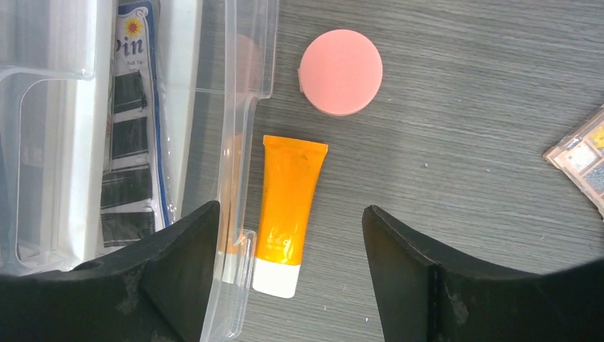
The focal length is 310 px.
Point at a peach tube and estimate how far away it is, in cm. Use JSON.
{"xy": [294, 157], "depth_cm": 21.8}
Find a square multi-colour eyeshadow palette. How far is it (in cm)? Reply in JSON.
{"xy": [575, 156], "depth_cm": 21.1}
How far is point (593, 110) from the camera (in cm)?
20.9
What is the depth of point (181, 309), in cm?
9.8
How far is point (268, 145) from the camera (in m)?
0.220
